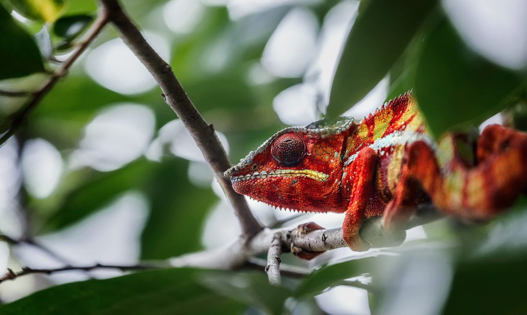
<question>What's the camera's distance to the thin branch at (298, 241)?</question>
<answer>23.0 cm</answer>
